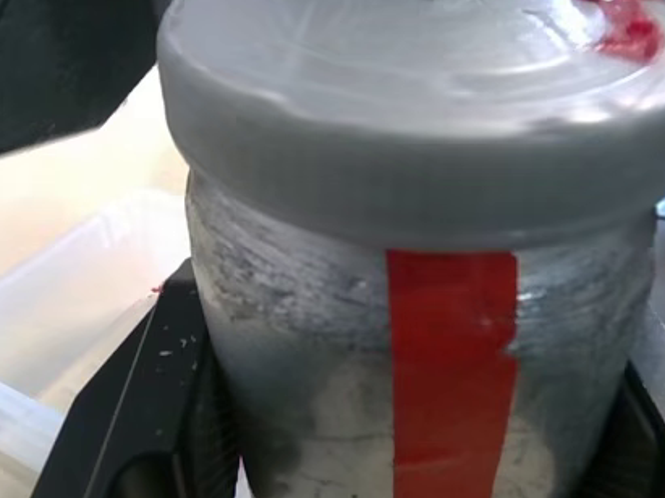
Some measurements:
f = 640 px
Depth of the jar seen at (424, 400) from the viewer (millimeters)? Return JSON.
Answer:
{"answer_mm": 57}
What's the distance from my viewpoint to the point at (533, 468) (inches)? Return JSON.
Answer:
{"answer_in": 2.5}
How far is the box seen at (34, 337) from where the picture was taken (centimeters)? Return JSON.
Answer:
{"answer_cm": 24.8}
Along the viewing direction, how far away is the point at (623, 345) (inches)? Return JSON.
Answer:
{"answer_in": 2.4}
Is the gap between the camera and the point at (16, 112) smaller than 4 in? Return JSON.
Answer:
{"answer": true}
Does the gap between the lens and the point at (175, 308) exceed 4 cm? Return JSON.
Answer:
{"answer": true}
